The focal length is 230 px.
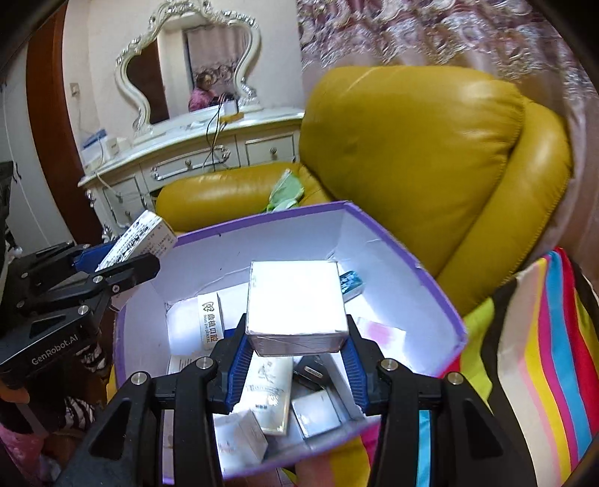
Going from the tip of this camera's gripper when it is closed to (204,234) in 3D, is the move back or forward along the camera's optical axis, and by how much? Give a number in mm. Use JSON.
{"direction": "forward", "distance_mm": 112}

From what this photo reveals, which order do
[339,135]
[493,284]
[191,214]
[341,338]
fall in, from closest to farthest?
[341,338] → [493,284] → [339,135] → [191,214]

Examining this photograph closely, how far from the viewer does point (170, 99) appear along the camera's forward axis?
5.704ft

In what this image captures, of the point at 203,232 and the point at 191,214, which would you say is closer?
the point at 203,232

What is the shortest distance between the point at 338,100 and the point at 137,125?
1.054 meters

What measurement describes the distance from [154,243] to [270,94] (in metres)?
1.253

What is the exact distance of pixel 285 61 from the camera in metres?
0.914

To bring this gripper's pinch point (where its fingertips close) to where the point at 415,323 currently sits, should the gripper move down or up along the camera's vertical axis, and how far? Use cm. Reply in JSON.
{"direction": "down", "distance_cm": 4.0}

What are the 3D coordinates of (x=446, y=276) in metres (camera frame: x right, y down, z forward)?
(0.231, 0.029, 0.301)

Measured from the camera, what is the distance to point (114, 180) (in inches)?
27.20

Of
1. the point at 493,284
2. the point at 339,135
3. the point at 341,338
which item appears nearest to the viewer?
the point at 341,338

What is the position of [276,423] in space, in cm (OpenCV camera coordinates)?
(-1.8, 14.7, 16.6)

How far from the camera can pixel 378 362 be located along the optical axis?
0.071m

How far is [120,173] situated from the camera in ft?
2.256

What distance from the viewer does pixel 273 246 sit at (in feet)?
0.995

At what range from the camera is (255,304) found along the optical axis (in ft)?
0.308

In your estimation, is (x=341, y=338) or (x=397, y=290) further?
(x=397, y=290)

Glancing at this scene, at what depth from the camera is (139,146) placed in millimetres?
799

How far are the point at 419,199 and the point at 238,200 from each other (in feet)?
1.810

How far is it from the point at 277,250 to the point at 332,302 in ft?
0.737

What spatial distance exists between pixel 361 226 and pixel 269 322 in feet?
0.763

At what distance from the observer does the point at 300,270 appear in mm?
104

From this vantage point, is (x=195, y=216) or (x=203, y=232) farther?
(x=195, y=216)

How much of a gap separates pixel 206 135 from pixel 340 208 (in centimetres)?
72.6

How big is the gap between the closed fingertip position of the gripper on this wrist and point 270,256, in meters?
0.191

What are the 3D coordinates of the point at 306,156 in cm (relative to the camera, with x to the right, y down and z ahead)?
(2.9, -31.6, 67.8)

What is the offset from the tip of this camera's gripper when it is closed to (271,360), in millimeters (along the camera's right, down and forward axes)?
(-25, 62, 75)
